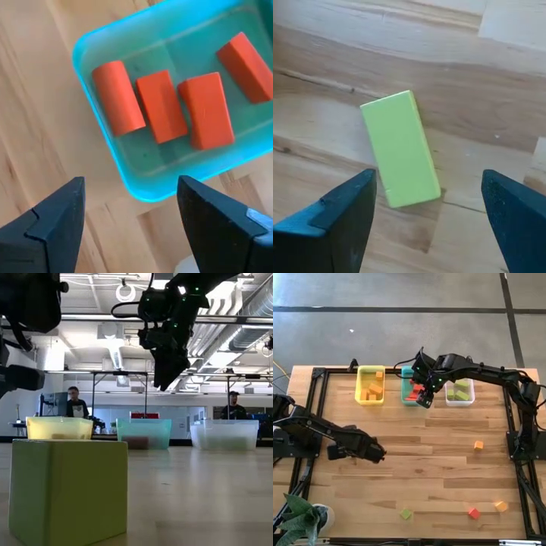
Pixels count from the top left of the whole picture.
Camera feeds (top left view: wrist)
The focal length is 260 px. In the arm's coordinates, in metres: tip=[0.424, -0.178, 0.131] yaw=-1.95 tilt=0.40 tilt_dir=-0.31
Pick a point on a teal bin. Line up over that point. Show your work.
Teal bin: at (159, 167)
Where the gripper would land: (125, 168)
Offset right in the image ≈ 0.032 m
Offset up in the image ≈ 0.001 m
Image right, in the arm's axes = (cos(yaw), sin(yaw)) = (cos(-1.95), sin(-1.95)) = (-0.370, -0.929)
Image up, in the arm's axes = (-sin(yaw), cos(yaw)) = (0.929, -0.370)
Move = offset right · image right + offset up · image up = 0.032 · (-0.370, -0.929) + 0.001 · (0.929, -0.370) = (-0.011, -0.030) m
New position = tip + move = (0.424, -0.178) + (-0.011, -0.030) = (0.413, -0.208) m
Length of the move = √((-0.011)² + (-0.030)²) = 0.032 m
Already lined up (within 0.02 m)? 0.032 ≥ 0.02, so no
